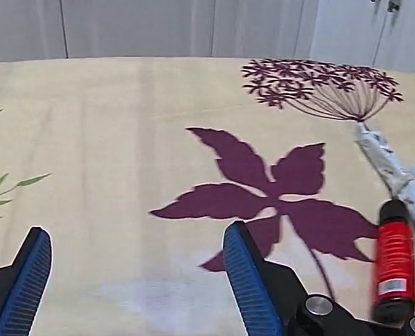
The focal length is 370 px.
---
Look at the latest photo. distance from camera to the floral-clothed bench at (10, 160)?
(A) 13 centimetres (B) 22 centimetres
(B)

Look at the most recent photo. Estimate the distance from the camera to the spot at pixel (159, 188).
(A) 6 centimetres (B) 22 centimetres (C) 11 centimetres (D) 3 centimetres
(B)

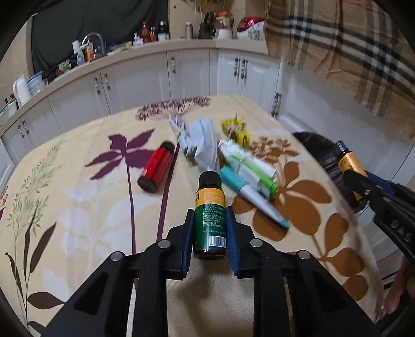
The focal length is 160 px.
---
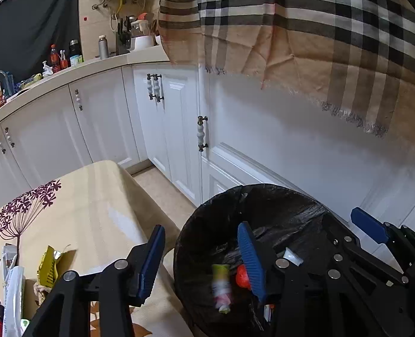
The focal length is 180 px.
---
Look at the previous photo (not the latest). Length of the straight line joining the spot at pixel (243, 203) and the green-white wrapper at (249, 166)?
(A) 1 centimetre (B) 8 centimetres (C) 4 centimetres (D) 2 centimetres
(C)

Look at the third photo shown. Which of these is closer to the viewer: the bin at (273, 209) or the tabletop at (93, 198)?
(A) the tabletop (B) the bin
(A)

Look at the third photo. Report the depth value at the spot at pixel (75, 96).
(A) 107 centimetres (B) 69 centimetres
(B)

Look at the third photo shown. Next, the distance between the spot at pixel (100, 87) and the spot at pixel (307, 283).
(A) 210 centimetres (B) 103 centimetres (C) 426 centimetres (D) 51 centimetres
(B)

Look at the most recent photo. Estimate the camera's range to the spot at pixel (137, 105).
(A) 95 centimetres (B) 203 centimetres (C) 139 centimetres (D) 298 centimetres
(A)

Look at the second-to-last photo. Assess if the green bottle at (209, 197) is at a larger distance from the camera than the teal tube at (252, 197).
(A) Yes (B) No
(B)

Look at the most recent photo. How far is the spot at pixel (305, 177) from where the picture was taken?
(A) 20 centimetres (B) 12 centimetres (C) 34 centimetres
(C)

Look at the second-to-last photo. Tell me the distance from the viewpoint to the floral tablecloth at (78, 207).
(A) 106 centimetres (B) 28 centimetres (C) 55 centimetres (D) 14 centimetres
(D)

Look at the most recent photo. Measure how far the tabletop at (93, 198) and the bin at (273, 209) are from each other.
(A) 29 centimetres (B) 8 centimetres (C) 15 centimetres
(A)

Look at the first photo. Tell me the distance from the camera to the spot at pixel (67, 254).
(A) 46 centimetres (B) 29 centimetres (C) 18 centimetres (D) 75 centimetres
(C)

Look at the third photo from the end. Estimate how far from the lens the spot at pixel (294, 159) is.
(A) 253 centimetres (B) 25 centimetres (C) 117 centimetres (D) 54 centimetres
(B)

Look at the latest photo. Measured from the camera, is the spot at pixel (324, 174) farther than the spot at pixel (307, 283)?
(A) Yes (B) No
(A)

